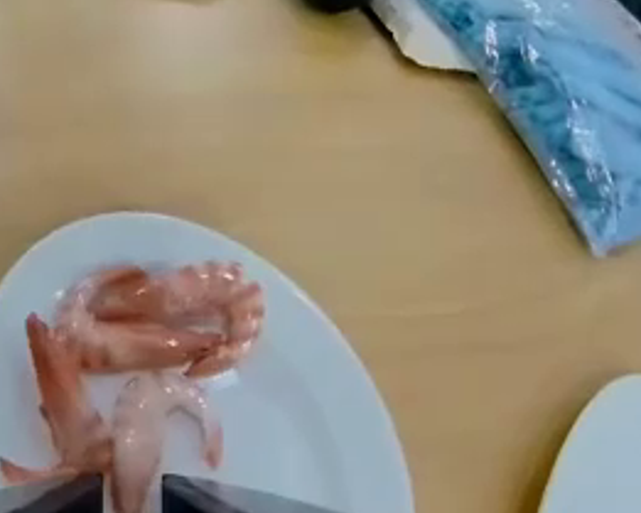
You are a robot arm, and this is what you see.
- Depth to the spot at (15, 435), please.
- Close to 8 cm.
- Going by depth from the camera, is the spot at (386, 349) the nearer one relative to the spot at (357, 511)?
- No.
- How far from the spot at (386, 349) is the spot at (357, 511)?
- It comes to 6 cm.
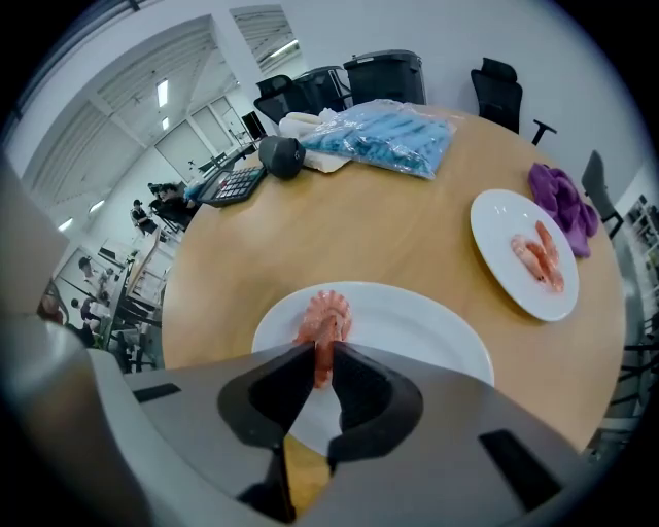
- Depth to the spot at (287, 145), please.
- Close to 20 cm.
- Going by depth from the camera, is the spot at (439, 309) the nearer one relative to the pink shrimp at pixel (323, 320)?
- Yes.
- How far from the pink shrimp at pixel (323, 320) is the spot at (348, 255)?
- It comes to 6 cm.
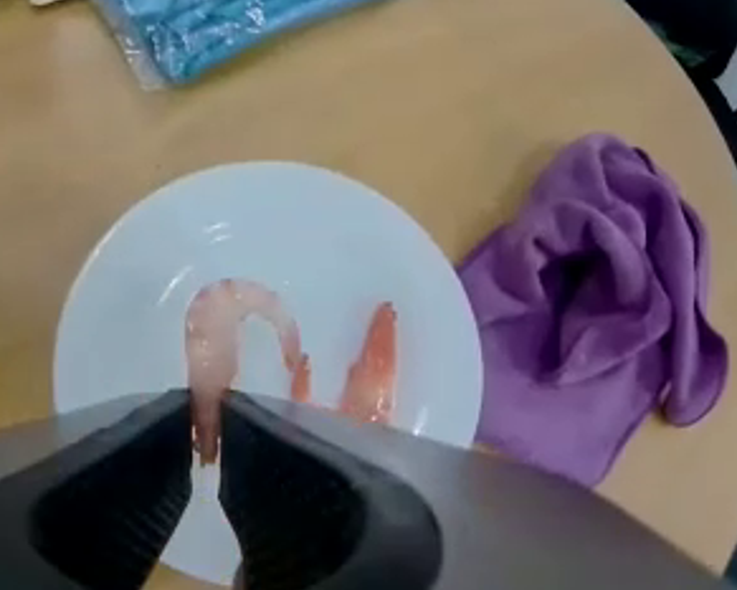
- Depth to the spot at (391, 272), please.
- Close to 16 cm.
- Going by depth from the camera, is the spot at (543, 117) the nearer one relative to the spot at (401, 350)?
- No.
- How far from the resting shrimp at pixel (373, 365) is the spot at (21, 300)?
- It comes to 14 cm.
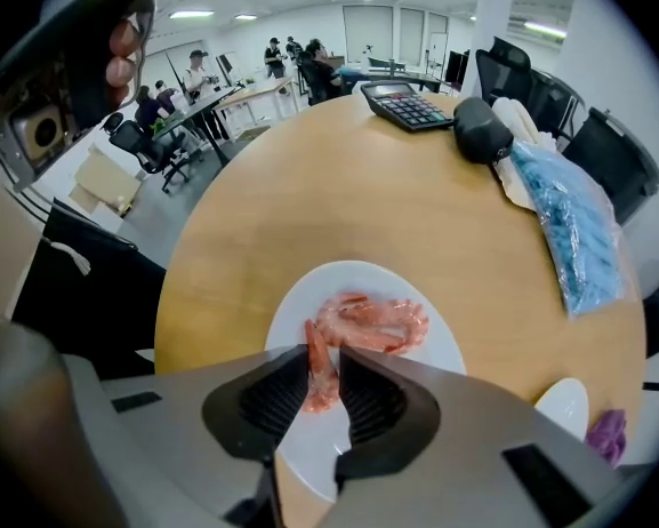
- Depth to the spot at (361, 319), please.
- Close to 11 cm.
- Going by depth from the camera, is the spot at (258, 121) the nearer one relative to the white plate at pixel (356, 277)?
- No.
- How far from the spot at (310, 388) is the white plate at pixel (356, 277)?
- It comes to 8 cm.
